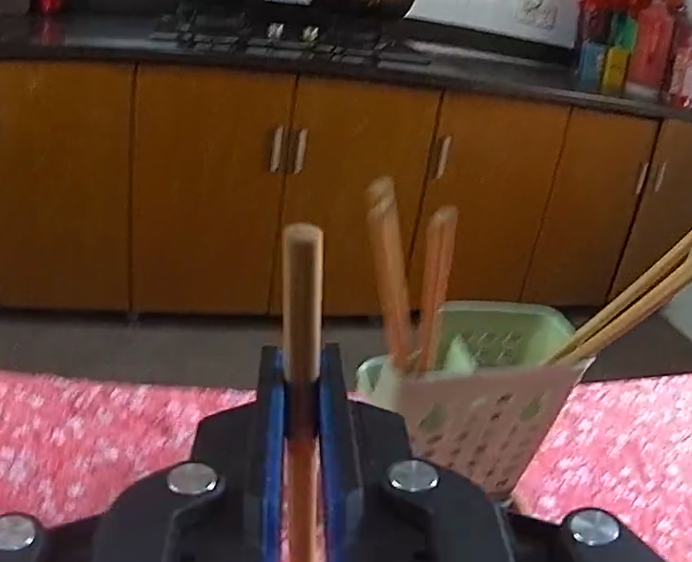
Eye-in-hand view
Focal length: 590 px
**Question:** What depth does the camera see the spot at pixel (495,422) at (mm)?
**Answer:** 348 millimetres.

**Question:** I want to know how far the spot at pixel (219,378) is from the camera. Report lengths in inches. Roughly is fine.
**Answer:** 57 inches.

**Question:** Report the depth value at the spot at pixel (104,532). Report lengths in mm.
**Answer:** 66 millimetres.

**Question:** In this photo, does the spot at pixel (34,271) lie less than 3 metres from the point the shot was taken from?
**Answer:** Yes.

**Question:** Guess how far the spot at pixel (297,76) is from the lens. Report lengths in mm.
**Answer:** 1319 millimetres.

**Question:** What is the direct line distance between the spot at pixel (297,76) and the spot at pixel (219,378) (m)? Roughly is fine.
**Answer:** 0.77 metres.

